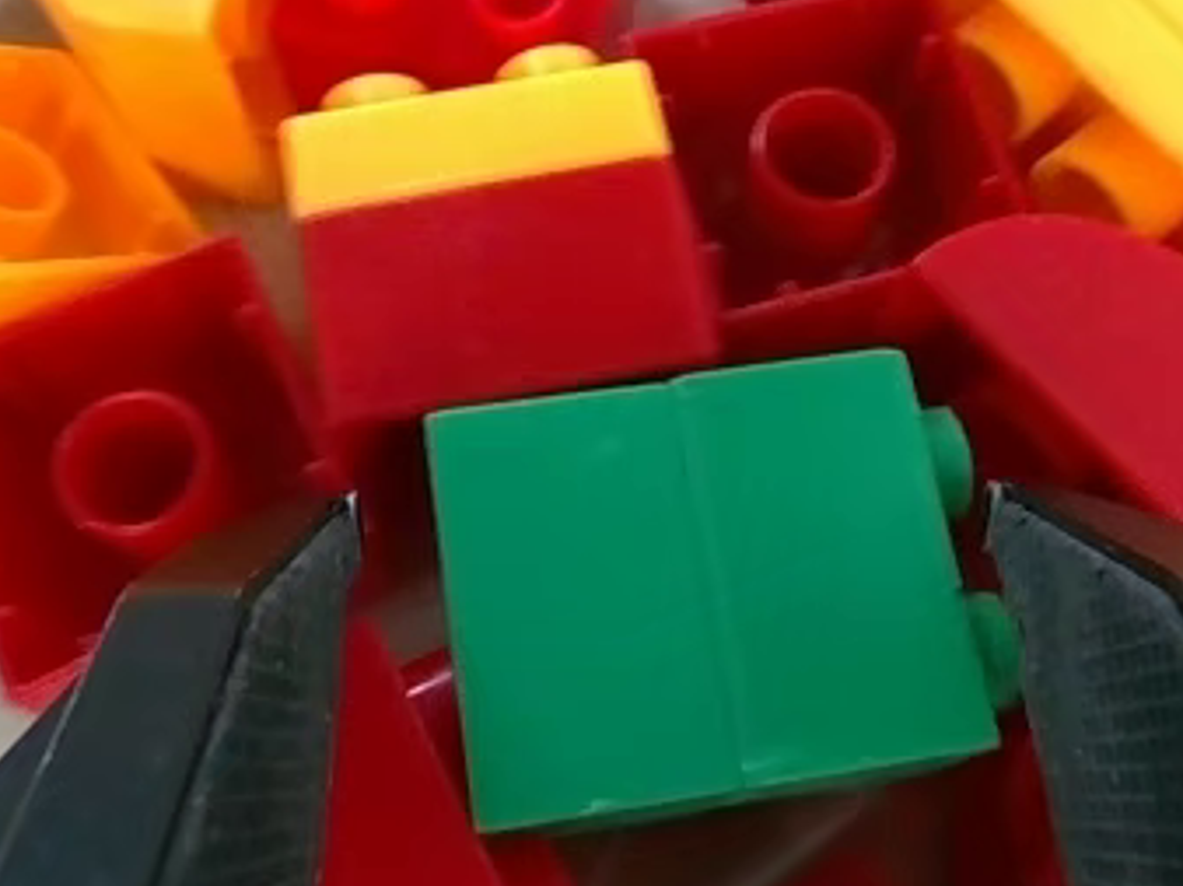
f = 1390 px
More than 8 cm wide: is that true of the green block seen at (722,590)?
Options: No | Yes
No

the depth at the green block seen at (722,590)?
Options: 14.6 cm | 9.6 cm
9.6 cm

